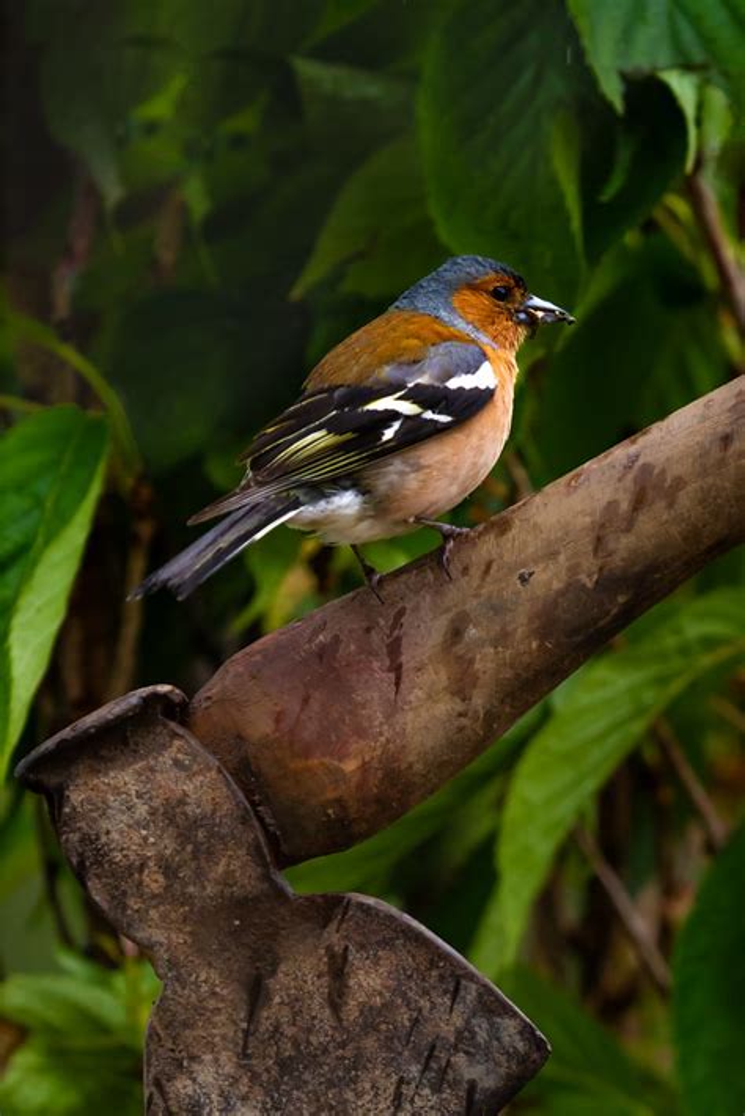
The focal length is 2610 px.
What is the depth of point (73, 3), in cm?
94.6
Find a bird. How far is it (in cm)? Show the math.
Position in the image: (382, 425)
Edges: (134, 598), (536, 296)
Apparent size = sqrt((536 - 134)^2 + (598 - 296)^2) = 503 px
Real size ≈ 13.6 cm
Depth = focal length * real size / apparent size = 2610 * 13.6 / 503 = 70.6 cm
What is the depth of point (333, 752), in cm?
63.7
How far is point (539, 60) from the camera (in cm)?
75.9
